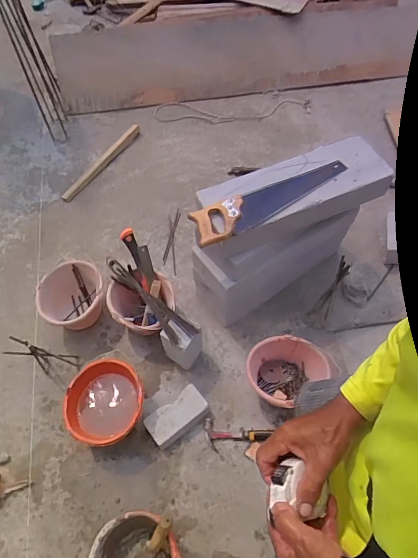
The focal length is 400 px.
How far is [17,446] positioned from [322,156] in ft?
4.508

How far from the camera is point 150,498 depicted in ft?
4.082

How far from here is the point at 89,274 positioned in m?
1.531

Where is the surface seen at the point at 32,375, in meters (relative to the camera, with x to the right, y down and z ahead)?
(-0.633, 0.347, 1.421)

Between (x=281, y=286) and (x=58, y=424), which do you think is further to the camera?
(x=281, y=286)

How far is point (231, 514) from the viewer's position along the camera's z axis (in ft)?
3.999

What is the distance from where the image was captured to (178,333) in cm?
128.3

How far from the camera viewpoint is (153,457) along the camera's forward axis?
1308 millimetres

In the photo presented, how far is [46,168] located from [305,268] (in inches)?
53.07

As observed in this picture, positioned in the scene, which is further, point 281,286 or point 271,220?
point 281,286

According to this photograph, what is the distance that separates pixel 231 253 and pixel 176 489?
763 mm

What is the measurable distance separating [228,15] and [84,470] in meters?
2.263

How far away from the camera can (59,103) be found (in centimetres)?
218.2

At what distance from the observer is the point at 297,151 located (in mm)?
2040

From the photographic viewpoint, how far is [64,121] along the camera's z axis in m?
2.170

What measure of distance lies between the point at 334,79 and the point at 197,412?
194.9 cm

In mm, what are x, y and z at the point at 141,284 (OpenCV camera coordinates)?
(-248, 21, 1459)

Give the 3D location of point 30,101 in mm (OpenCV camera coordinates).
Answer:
(-1023, -1017, 2268)

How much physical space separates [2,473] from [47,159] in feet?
4.713

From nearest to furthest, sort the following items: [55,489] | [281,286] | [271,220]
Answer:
[271,220] → [55,489] → [281,286]

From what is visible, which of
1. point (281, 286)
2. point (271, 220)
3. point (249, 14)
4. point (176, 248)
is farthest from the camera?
point (249, 14)

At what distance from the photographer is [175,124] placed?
2125 mm

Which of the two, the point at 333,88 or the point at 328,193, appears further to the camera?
the point at 333,88
